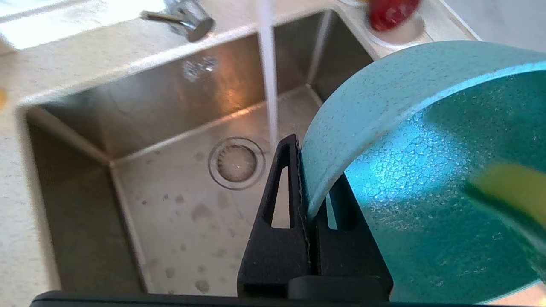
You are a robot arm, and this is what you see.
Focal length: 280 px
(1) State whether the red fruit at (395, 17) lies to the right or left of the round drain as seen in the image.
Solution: Right
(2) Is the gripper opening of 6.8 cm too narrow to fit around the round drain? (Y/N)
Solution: Y
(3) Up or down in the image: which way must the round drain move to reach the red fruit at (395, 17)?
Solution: Up
